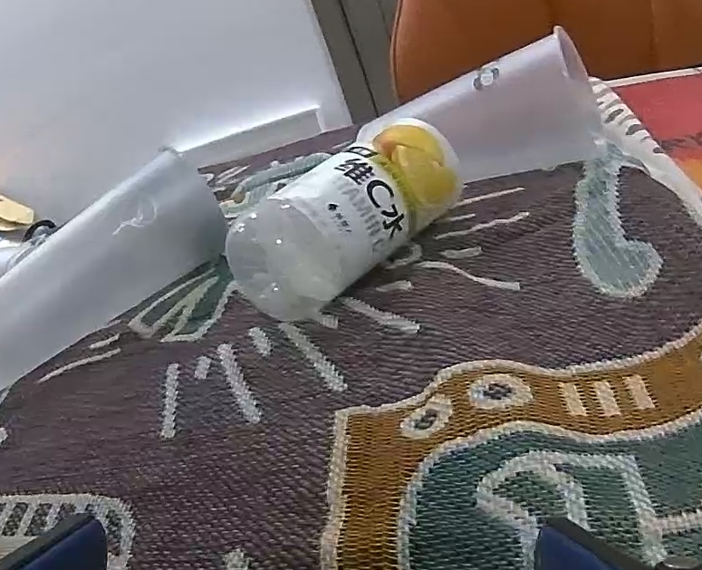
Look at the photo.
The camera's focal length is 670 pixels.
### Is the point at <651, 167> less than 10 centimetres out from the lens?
No

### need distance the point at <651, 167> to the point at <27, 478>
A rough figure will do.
~36 centimetres

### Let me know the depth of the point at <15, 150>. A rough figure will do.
~192 centimetres

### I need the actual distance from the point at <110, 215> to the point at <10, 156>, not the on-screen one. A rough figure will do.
~183 centimetres

